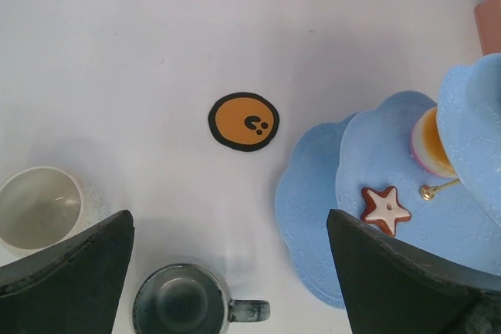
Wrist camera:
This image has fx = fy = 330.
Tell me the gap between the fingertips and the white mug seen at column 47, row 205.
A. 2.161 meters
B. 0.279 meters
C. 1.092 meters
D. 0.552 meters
B
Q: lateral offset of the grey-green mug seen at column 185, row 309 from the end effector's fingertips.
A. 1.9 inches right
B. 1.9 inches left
B
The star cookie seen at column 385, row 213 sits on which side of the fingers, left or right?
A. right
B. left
A
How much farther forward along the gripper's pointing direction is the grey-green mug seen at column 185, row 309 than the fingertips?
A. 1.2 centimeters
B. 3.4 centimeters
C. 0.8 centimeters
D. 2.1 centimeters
B
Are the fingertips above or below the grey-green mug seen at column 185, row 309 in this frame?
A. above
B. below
A
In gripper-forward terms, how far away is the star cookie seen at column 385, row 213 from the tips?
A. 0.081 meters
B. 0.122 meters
A
